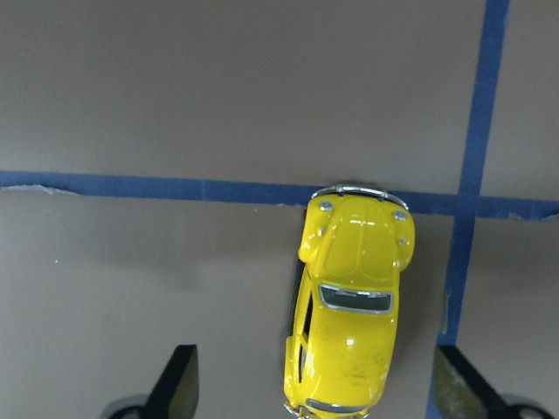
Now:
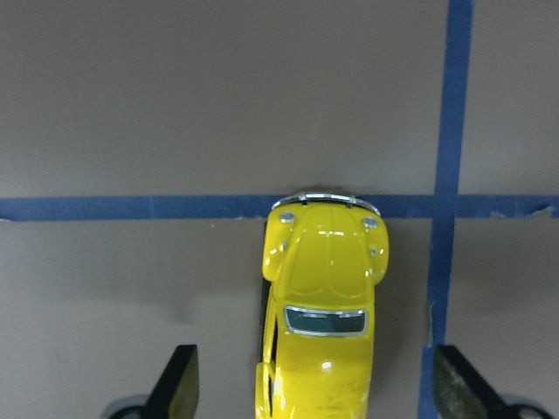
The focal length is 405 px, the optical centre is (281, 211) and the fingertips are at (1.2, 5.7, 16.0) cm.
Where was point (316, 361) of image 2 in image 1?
[345, 333]
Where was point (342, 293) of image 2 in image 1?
[371, 276]
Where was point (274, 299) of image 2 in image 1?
[310, 278]
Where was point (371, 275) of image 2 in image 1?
[398, 262]
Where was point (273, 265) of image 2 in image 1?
[310, 248]
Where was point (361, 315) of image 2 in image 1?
[387, 296]
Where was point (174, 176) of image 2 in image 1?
[225, 163]
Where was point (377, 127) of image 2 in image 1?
[411, 131]
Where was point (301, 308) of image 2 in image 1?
[334, 287]
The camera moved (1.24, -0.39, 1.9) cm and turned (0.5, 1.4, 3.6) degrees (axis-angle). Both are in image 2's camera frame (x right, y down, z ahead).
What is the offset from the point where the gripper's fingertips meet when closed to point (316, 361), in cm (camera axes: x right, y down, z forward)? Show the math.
Match in image 1: (345, 333)
Lens distortion: small
Corrected for the turn = (345, 333) rotated by (-0.5, -1.4, -3.6) degrees = (343, 332)
Shift in y = 332 − 361 = -29 px
Pixels from centre = 332 − 211 = 121 px
Depth = (focal length × move down − pixels from centre × move ahead) ÷ shift = (405 × (-0.39) − 121 × 1.9) ÷ (-29) = (-157.95 − 229.9) ÷ (-29) = -387.85 ÷ (-29) = 13.4 cm
Right of the camera = (x − centre x) × depth ÷ focal length = (316 − 281) × 13.4 ÷ 405 = 1.2 cm
Down from the camera = (y − centre y) × depth ÷ focal length = (361 − 211) × 13.4 ÷ 405 = 5.0 cm
From the fingertips = (right, down, depth) − fingertips = (1.2, 5.0, 13.4) − (1.2, 5.7, 16.0) = (0.0, -0.7, -2.6) cm
Between the fingers? maybe
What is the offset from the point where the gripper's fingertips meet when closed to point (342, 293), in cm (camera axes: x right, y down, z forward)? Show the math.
Match in image 1: (371, 276)
Lens distortion: small
Corrected for the turn = (371, 276) rotated by (-0.5, -1.4, -3.6) degrees = (365, 274)
Shift in x = 365 − 342 = 23 px
Pixels from centre = 365 − 281 = 84 px
Depth = (focal length × move right − pixels from centre × move ahead) ÷ shift = (405 × 1.24 − 84 × 1.9) ÷ 23 = (502.2 − 159.6) ÷ 23 = 342.6 ÷ 23 = 14.9 cm
Right of the camera = (x − centre x) × depth ÷ focal length = (342 − 281) × 14.9 ÷ 405 = 2.2 cm
Down from the camera = (y − centre y) × depth ÷ focal length = (293 − 211) × 14.9 ÷ 405 = 3.0 cm
From the fingertips = (right, down, depth) − fingertips = (2.2, 3.0, 14.9) − (1.2, 5.7, 16.0) = (1.0, -2.7, -1.1) cm
Between the fingers? no
